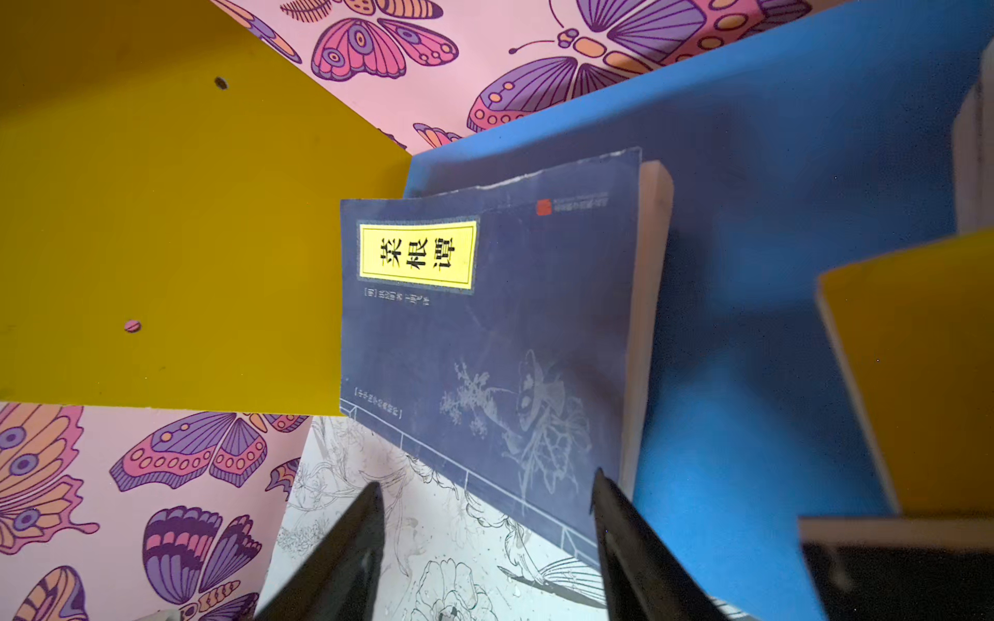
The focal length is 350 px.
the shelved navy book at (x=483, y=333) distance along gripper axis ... 3 inches
